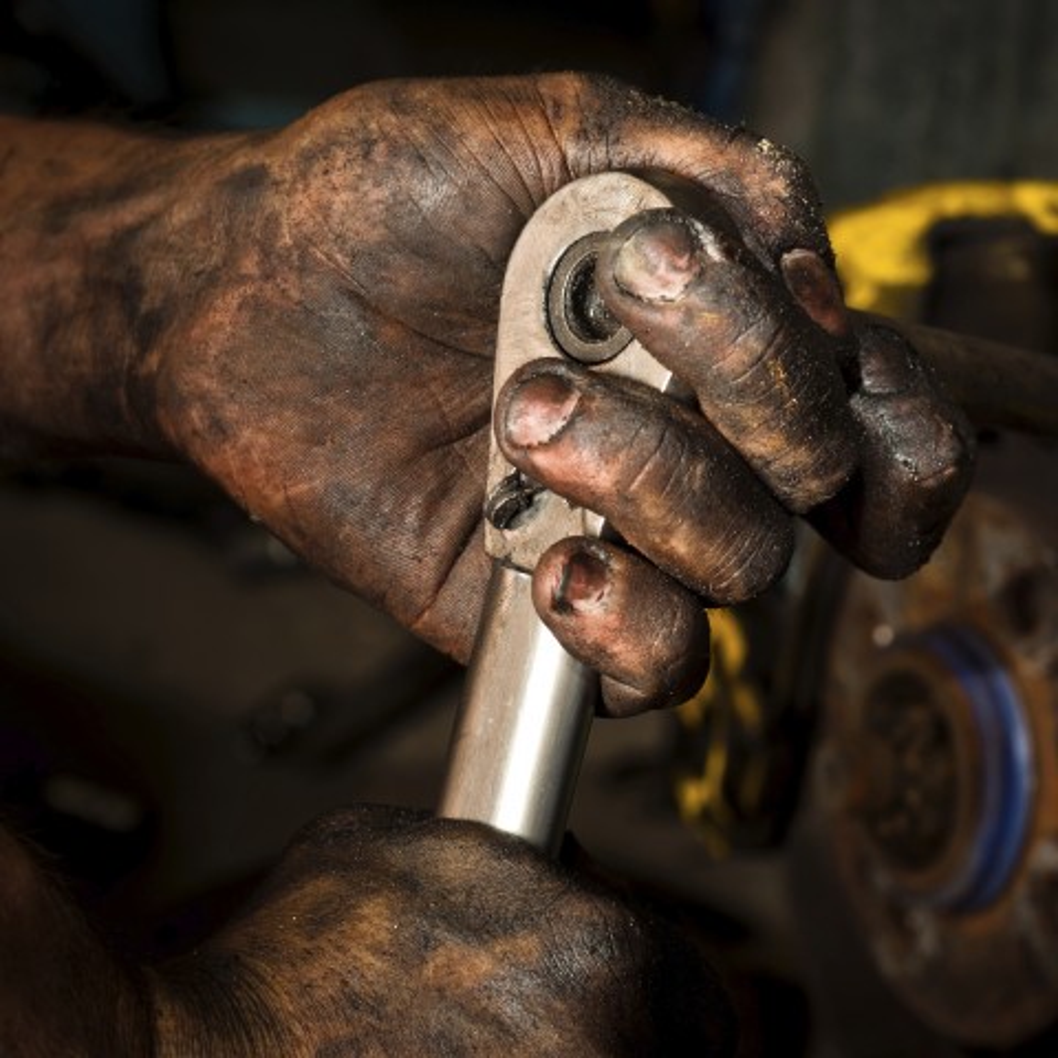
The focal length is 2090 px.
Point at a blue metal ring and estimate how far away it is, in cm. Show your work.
Pixel: (995, 770)
Edges: (977, 633), (995, 898)
Size in the image = √((995 − 977)² + (898 − 633)²) = 266 px
Real size ≈ 7.2 cm
Distance from the camera = focal length × real size ÷ size in the image = 2090 × 7.2 ÷ 266 = 56.6 cm
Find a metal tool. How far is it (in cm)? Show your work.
Pixel: (525, 523)
Edges: (505, 827), (585, 179)
Size in the image = √((585 − 505)² + (827 − 179)²) = 653 px
Real size ≈ 10.8 cm
Distance from the camera = focal length × real size ÷ size in the image = 2090 × 10.8 ÷ 653 = 34.6 cm
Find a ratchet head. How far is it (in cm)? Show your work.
Pixel: (565, 331)
Edges: (516, 565), (600, 177)
Size in the image = √((600 − 516)² + (565 − 177)²) = 397 px
Real size ≈ 6.5 cm
Distance from the camera = focal length × real size ÷ size in the image = 2090 × 6.5 ÷ 397 = 34.2 cm
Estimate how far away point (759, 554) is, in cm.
34.8
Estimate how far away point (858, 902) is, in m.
0.635
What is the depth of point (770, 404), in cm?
33.4
